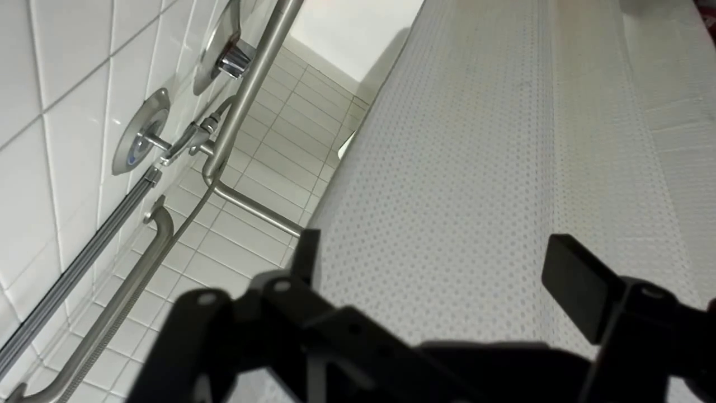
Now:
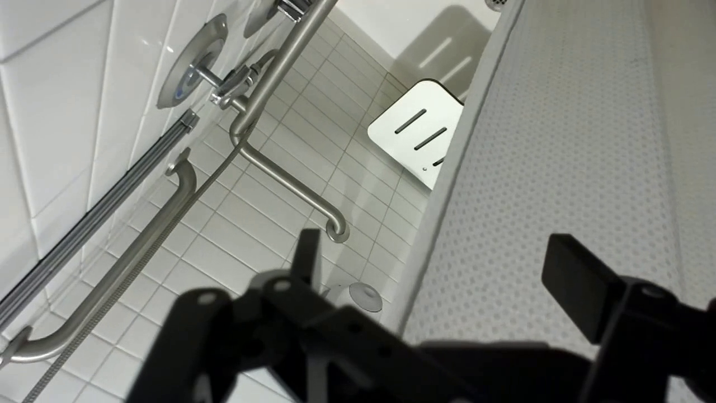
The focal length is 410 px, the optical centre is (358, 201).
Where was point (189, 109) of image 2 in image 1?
[151, 166]
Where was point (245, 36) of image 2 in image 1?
[195, 94]
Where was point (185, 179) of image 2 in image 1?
[163, 224]
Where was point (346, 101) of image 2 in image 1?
[315, 129]
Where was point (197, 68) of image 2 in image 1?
[146, 135]
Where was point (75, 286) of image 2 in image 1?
[66, 339]
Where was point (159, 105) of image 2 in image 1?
[114, 173]
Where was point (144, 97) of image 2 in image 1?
[97, 170]
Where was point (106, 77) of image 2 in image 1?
[52, 168]
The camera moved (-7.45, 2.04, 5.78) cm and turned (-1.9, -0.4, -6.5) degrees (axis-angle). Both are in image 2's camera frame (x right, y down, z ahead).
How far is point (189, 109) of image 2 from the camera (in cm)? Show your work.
In image 1: (151, 166)
Lens distortion: small
Without the rotation = (151, 166) rotated by (1.9, 0.4, 6.5) degrees = (160, 129)
Parallax in x = 160 - 189 = -29 px
Pixels from centre = 160 - 358 = -198 px
Depth = (focal length · move right - pixels from centre · move ahead) / parallax = (410 · (-7.45) - (-198) · 5.78) / (-29) = (-3054.5 - (-1144.44)) / (-29) = -1910.06 / (-29) = 65.9 cm
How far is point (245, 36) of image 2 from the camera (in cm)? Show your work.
In image 1: (195, 94)
Lens distortion: small
Without the rotation = (195, 94) rotated by (1.9, 0.4, 6.5) degrees = (211, 62)
Parallax in x = 211 - 245 = -34 px
Pixels from centre = 211 - 358 = -147 px
Depth = (focal length · move right - pixels from centre · move ahead) / parallax = (410 · (-7.45) - (-147) · 5.78) / (-34) = (-3054.5 - (-849.66)) / (-34) = -2204.84 / (-34) = 64.8 cm
